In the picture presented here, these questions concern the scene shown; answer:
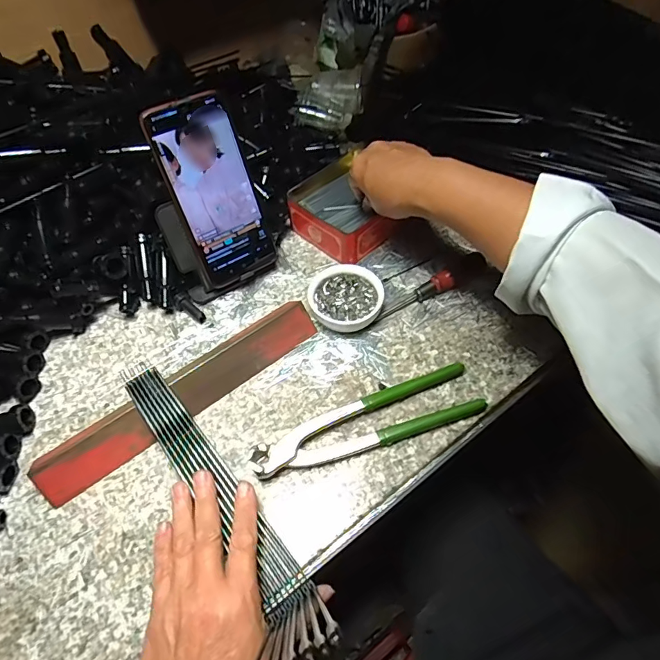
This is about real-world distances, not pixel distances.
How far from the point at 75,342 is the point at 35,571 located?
0.21 m

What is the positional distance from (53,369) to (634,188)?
2.018 feet

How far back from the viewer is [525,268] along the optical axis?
0.32m

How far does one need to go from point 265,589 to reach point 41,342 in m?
0.32

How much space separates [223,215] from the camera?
0.44 meters

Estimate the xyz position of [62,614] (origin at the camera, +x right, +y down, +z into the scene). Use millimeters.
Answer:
(-186, 197, 315)

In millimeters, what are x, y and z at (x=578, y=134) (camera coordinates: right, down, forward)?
(271, -213, 495)

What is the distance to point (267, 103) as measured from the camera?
0.64m

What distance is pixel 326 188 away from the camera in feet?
1.75

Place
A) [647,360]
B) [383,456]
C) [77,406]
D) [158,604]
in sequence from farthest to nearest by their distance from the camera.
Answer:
[77,406], [383,456], [158,604], [647,360]

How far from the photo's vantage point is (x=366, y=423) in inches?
15.26

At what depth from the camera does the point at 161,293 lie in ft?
1.50

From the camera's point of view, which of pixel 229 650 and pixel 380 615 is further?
pixel 380 615

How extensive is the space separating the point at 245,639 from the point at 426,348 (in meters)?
0.27

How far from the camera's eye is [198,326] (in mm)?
457

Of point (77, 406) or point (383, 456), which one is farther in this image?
point (77, 406)

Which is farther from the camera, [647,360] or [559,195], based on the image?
[559,195]

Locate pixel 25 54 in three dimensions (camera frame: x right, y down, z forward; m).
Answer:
(-0.347, -0.314, 0.513)

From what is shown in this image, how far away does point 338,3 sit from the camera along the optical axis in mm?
622

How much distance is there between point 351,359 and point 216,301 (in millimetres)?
159

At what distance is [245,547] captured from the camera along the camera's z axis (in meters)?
0.31

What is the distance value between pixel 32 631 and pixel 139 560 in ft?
0.25

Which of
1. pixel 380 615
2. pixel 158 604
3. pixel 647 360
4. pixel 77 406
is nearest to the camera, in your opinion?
pixel 647 360
